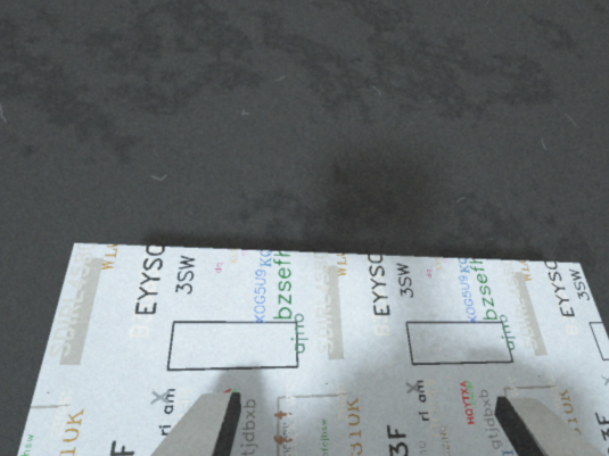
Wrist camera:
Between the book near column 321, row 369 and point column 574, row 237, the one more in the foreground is the book near column 321, row 369.
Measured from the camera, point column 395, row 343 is 11.5cm away.
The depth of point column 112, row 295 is 10.6cm.
